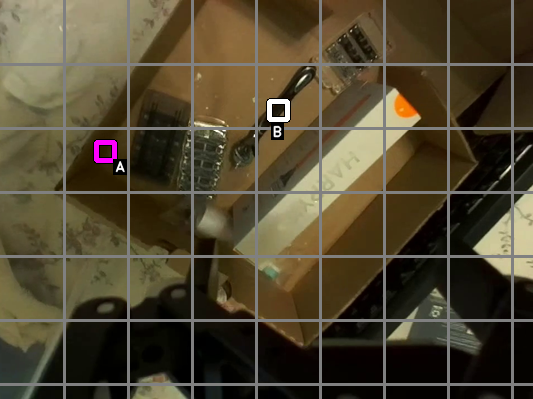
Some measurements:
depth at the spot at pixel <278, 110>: 425 mm
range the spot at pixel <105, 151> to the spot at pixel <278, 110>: 189 mm
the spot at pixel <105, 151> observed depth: 430 mm
